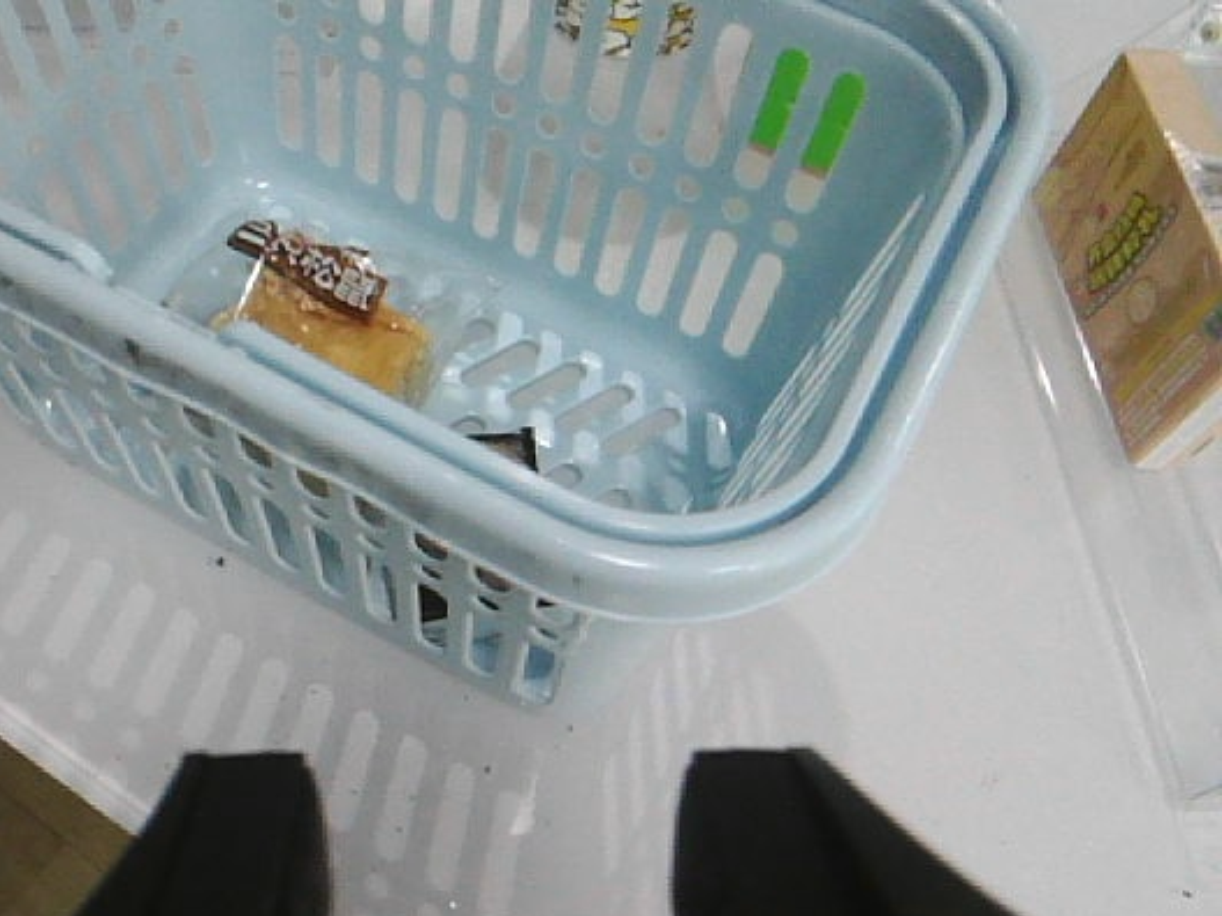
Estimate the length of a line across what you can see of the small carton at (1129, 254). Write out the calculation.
Physical size ≈ 16.6 cm
Endpoints: (1129, 52), (1129, 458)
Apparent size = 458 − 52 = 406 px
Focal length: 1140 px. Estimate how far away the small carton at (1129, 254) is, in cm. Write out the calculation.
Distance from the camera = focal length × physical size / apparent size = 1140 × 16.6 / 406 = 46.6 cm
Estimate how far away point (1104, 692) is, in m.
0.43
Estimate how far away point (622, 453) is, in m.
0.45
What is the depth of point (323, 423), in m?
0.24
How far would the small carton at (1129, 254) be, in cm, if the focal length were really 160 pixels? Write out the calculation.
Distance from the camera = focal length × physical size / apparent size = 160 × 16.6 / 406 = 6.5 cm
